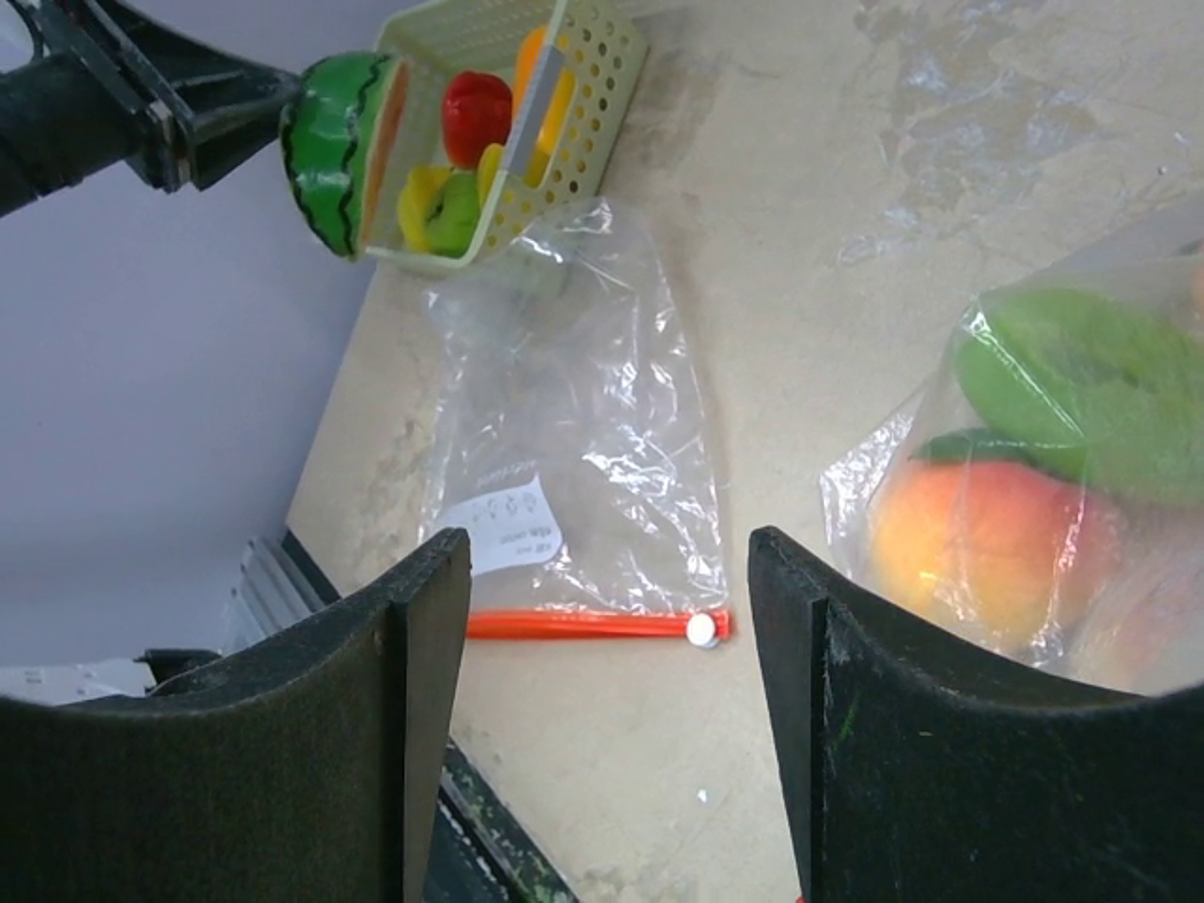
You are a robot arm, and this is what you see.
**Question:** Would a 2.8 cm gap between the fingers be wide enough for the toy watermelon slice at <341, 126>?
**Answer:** Nope

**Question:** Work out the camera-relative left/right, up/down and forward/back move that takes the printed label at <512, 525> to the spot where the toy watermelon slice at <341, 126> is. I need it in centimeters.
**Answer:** Left by 10.0 cm / up by 24.7 cm / back by 4.3 cm

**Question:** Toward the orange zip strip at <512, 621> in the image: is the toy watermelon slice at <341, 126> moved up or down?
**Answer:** Down

